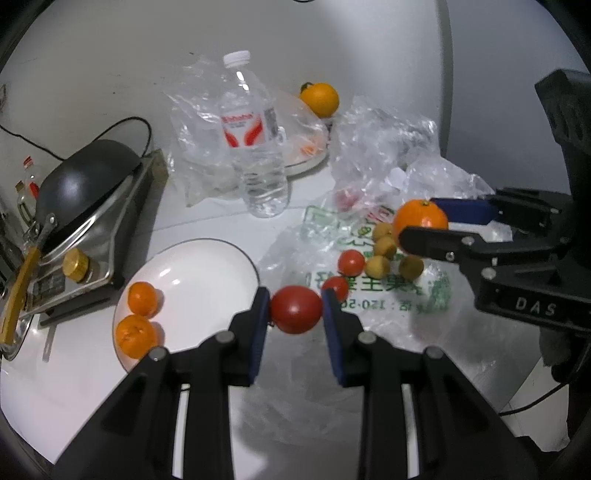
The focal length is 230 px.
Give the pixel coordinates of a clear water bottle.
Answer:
(254,147)

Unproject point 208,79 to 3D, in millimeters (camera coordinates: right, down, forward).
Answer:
(-153, -285, 312)

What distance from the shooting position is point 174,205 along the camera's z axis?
392 millimetres

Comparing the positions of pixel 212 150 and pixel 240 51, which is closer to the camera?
pixel 240 51

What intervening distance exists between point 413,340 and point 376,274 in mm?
75

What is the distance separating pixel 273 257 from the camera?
0.197 m

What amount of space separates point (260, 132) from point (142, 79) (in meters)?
0.449

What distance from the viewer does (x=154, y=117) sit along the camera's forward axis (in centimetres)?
43.6

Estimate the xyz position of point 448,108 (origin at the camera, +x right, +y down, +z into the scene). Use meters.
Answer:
(0.595, -0.505, 0.612)

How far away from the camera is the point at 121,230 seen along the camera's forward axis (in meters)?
0.252

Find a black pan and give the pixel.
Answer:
(81,184)

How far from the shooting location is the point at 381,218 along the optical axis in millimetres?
264

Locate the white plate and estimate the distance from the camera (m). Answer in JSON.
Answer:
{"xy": [207, 273], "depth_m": 0.242}

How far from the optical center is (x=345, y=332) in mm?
82

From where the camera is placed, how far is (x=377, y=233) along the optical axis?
0.244 m

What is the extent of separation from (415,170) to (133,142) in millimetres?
634

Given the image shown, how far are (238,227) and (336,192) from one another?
144mm

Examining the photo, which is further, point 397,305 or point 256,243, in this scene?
point 256,243

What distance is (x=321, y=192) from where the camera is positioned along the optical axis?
1.146 feet

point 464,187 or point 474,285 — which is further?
point 464,187

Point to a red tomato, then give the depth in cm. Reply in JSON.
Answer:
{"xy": [296, 309], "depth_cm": 10.7}
